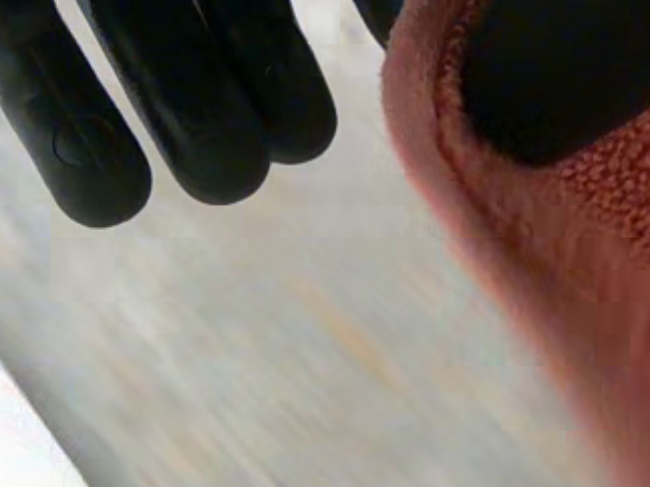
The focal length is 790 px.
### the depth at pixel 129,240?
26.0 inches.

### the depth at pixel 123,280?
25.9 inches.

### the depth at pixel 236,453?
23.7 inches.

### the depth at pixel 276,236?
24.1 inches.

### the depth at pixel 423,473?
21.5 inches.

